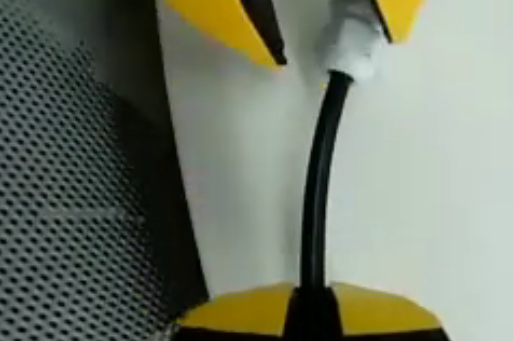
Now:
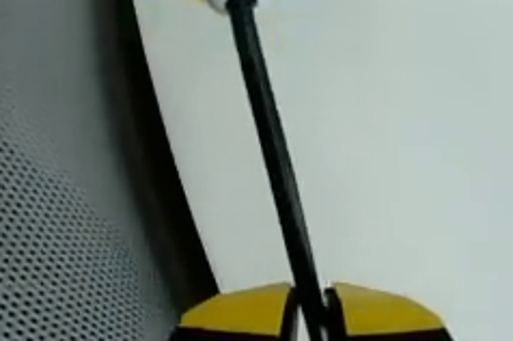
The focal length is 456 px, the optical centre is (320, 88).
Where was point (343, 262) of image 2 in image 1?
[354, 184]
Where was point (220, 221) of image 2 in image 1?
[197, 112]
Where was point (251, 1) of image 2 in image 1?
moved
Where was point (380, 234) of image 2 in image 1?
[413, 149]
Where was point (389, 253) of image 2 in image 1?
[422, 179]
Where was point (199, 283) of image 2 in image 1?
[170, 194]
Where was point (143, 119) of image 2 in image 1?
out of view
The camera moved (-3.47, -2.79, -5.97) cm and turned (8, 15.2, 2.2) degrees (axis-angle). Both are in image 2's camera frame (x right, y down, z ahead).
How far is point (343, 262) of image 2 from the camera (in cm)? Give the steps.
Match in image 1: (354, 184)
Lens distortion: too large to triangulate
Estimated depth ≈ 19.2 cm
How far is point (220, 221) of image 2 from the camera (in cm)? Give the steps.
Match in image 1: (197, 112)
Lens distortion: too large to triangulate
Estimated depth ≈ 19.0 cm
